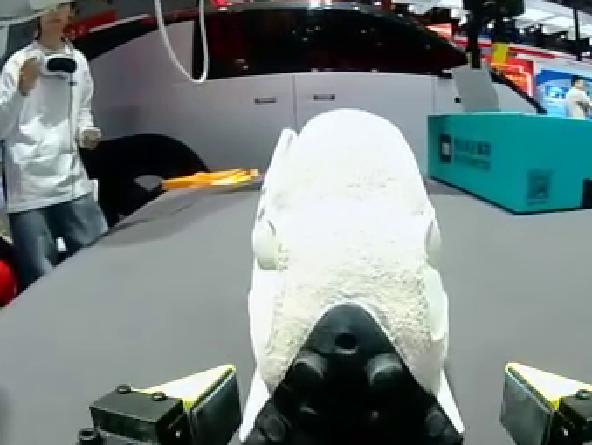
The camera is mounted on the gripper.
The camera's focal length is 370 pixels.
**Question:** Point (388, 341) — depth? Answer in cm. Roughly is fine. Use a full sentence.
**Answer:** The camera is separated from point (388, 341) by 9 centimetres.

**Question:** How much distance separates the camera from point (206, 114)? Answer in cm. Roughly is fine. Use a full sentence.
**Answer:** From the lens, point (206, 114) is about 258 centimetres away.

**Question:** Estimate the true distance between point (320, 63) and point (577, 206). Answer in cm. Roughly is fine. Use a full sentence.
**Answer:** distance from point (320, 63) to point (577, 206) is roughly 237 centimetres

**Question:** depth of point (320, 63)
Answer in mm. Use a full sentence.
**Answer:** Point (320, 63) lies at roughly 2506 millimetres from the camera.

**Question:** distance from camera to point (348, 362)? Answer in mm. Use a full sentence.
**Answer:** From the lens, point (348, 362) is about 90 millimetres away.

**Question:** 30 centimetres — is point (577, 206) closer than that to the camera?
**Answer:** no

